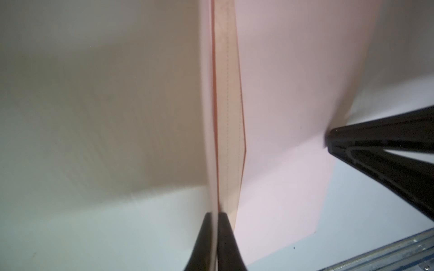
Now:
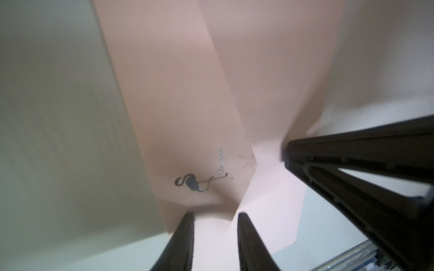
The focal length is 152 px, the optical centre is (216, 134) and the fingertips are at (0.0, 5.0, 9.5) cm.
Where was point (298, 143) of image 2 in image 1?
[339, 131]
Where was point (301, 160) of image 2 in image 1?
[344, 145]
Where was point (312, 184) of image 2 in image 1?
[356, 165]
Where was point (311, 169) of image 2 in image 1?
[354, 152]
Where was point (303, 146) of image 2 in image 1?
[344, 132]
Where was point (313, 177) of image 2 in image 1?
[356, 159]
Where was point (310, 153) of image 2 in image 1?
[351, 138]
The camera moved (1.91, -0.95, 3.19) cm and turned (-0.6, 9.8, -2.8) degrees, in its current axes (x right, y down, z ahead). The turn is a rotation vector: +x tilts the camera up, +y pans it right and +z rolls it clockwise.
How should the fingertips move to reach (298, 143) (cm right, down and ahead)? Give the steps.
Match in image 1: (339, 131)
Lens distortion: small, but non-square pixels can throw off triangulation
Depth ≈ 9.6 cm
Right of the camera = (x - centre x) × depth / focal length = (298 - 216) × 9.6 / 152 = 5.2 cm
Down from the camera = (y - centre y) × depth / focal length = (143 - 134) × 9.6 / 152 = 0.6 cm
From the fingertips = (right, down, depth) - fingertips = (5.2, 0.6, 9.6) - (0.0, 5.0, 9.5) = (5.2, -4.4, 0.1) cm
If I closed now, would that point be between the fingertips? no
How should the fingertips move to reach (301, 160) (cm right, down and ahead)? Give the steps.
Match in image 1: (344, 145)
Lens distortion: small, but non-square pixels can throw off triangulation
Depth ≈ 9.5 cm
Right of the camera = (x - centre x) × depth / focal length = (301 - 216) × 9.5 / 152 = 5.3 cm
Down from the camera = (y - centre y) × depth / focal length = (160 - 134) × 9.5 / 152 = 1.6 cm
From the fingertips = (right, down, depth) - fingertips = (5.3, 1.6, 9.5) - (0.0, 5.0, 9.5) = (5.3, -3.4, 0.0) cm
If I closed now, would that point be between the fingertips? no
